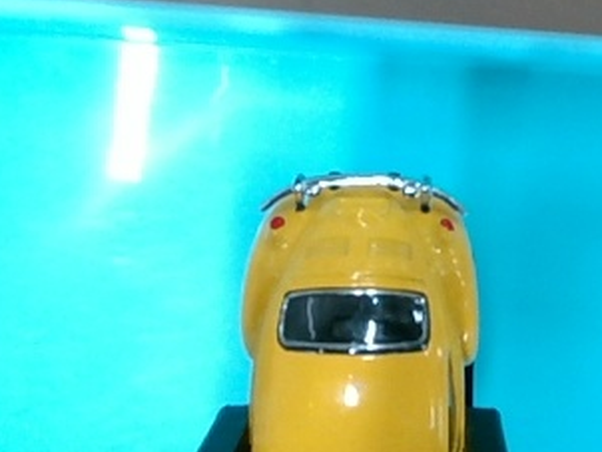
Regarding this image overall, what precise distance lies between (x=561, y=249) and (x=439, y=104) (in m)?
0.070

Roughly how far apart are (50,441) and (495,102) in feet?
0.639

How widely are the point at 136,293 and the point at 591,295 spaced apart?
0.529 ft

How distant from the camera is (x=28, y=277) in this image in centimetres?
27.5

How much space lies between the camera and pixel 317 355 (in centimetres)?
13.5

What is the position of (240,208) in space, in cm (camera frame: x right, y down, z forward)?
(-2.0, -0.7, 26.7)

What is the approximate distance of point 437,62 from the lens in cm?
25.3

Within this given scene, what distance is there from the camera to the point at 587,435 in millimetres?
289

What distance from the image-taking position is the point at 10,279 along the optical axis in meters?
0.276

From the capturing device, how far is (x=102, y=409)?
28.7 cm

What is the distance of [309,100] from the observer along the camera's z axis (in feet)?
0.843

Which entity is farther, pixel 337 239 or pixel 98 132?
pixel 98 132

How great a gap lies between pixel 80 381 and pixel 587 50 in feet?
0.678

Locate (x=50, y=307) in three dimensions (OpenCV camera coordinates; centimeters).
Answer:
(-8.3, 2.7, 27.8)

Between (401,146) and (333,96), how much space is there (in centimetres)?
2.9

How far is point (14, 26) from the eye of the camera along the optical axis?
0.826 ft

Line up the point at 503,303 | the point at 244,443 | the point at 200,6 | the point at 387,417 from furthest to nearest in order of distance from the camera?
the point at 503,303 → the point at 200,6 → the point at 244,443 → the point at 387,417

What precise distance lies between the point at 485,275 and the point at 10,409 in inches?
6.73

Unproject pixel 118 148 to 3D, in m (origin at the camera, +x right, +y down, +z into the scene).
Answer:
(-0.059, -0.026, 0.263)

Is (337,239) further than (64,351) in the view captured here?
No

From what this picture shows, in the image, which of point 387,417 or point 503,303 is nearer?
point 387,417

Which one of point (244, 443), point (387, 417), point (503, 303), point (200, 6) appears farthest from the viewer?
point (503, 303)

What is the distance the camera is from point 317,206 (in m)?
0.155
